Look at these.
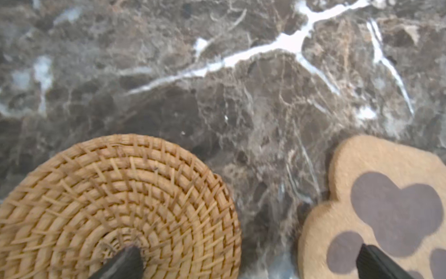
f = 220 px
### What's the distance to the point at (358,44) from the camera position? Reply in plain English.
It's about 5.5 inches away.

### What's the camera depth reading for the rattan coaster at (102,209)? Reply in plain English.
4.3 inches or so.

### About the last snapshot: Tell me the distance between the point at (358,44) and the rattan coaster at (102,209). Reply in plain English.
Close to 7.0 inches.

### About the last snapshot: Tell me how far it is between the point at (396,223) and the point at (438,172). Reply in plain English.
The distance is about 1.8 inches.

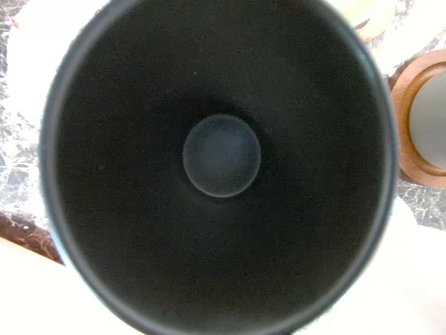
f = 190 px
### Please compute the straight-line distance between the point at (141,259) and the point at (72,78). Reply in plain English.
That's roughly 2.0 inches.

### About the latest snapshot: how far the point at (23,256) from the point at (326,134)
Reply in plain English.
Approximately 8.8 inches.

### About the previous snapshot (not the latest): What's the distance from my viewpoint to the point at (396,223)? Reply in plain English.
Approximately 4.8 inches.

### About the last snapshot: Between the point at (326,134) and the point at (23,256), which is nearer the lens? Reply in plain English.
I'd say the point at (326,134).

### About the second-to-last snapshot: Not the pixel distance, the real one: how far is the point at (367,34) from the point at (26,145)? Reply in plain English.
The distance is about 8.1 inches.

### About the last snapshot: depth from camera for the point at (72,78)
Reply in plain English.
Roughly 1.7 inches.

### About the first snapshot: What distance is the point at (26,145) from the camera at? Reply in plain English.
Approximately 4.4 inches.

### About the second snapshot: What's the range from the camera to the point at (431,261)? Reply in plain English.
Somewhere near 6.5 inches.

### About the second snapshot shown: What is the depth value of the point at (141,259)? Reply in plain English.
Its depth is about 2.4 inches.

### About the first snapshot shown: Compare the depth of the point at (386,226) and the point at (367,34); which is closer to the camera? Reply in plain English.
The point at (386,226), I think.

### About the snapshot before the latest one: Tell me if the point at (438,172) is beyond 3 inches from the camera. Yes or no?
Yes

